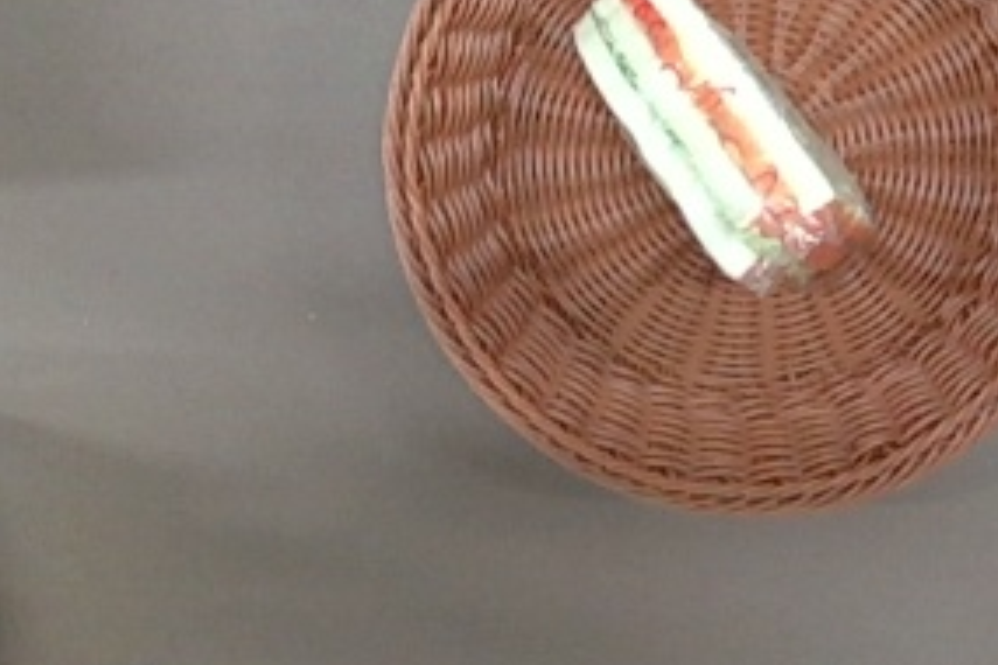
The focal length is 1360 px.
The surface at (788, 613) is 0.0 inches above the table.
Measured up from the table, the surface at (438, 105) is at 1.8 inches.
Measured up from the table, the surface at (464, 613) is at 0.0 inches.
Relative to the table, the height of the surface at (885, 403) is 1.2 inches.
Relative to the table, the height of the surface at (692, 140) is 4.1 inches.
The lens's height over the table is 23.3 inches.
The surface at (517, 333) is 1.3 inches above the table.
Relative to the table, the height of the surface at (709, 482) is 1.9 inches.
